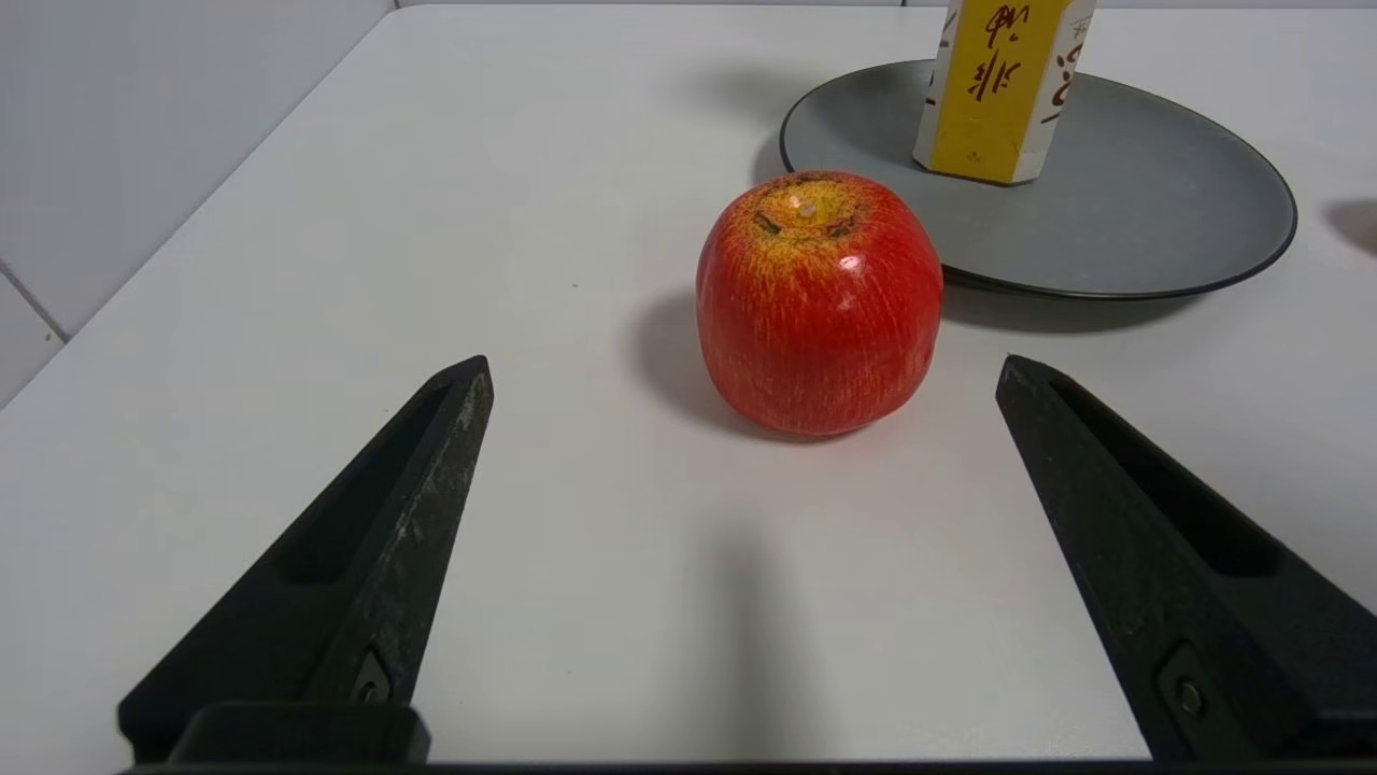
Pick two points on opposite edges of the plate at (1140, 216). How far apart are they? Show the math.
Real size ~ 21.5 cm
Edge pixels: (780, 159), (1295, 205)
Apparent size = sqrt((1295 - 780)**2 + (205 - 159)**2) = 517 px
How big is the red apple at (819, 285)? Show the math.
Real size ~ 8.1 cm
Edge pixels: (819, 171), (819, 437)
Apparent size = 437 - 171 = 266 px
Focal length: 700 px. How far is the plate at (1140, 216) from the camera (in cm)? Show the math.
Depth = focal length * real size / apparent size = 700 * 21.5 / 517 = 29.1 cm
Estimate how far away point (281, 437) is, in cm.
23.3
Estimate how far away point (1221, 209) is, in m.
0.30
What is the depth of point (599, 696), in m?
0.17
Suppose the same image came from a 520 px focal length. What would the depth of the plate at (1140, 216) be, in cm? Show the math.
Depth = focal length * real size / apparent size = 520 * 21.5 / 517 = 21.6 cm
